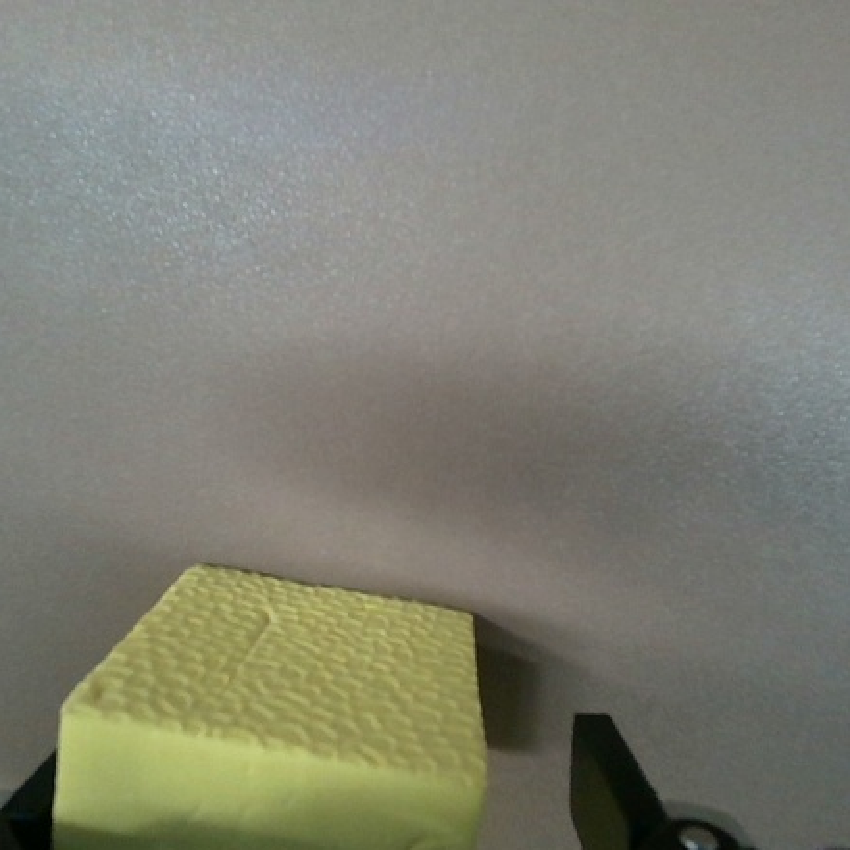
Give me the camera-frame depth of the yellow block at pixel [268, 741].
10.1 centimeters.

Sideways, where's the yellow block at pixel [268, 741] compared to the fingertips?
Left: 0.7 centimeters.

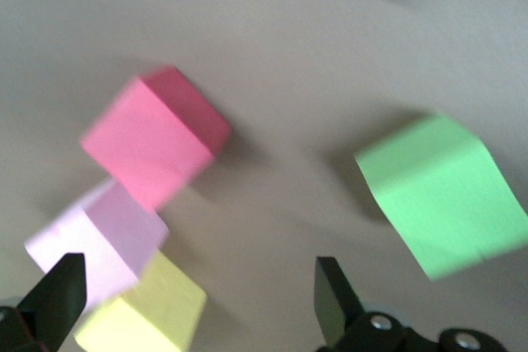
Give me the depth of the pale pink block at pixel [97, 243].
25.0 centimeters.

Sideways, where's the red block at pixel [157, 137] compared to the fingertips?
Left: 2.8 centimeters.

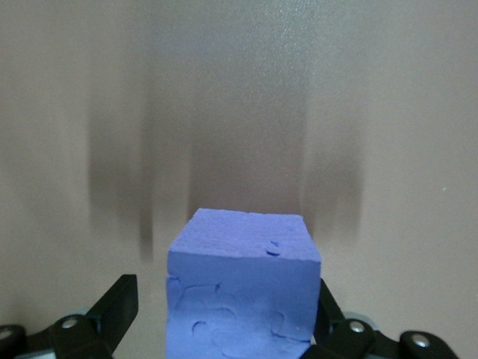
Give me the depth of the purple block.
11.1 centimeters.

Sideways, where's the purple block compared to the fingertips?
Right: 1.0 centimeters.

